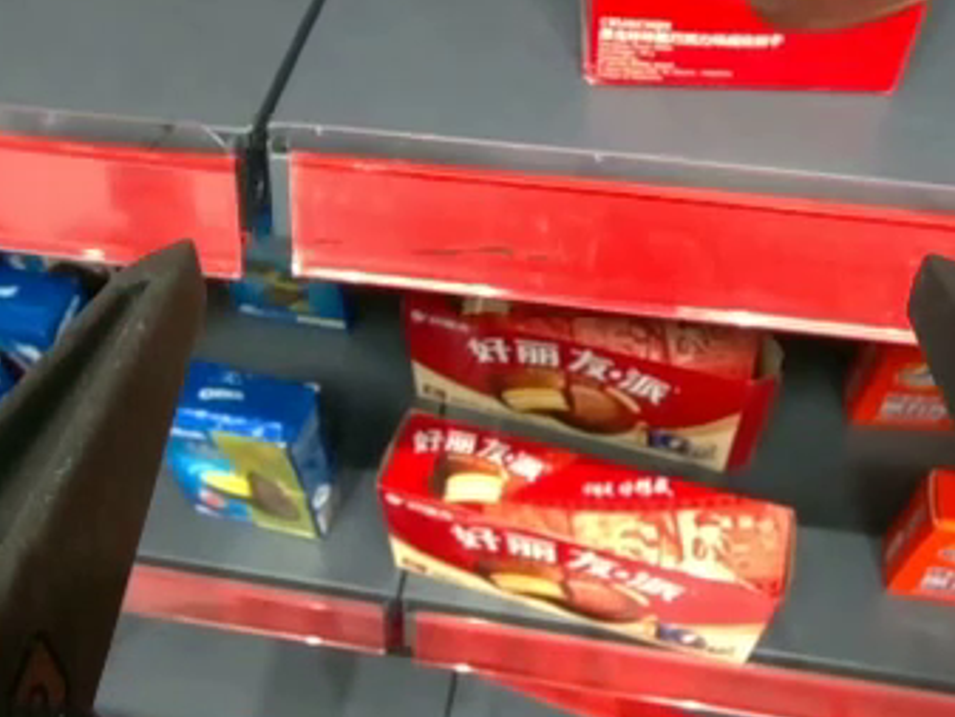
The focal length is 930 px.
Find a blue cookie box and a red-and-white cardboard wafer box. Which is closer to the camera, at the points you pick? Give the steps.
Blue cookie box: at (1, 307), depth ≈ 61.3 cm
Red-and-white cardboard wafer box: at (650, 556), depth ≈ 51.0 cm
Depths: 51.0 < 61.3
Closer: red-and-white cardboard wafer box
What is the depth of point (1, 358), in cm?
62.0
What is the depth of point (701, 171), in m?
0.277
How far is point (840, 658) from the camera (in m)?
0.574
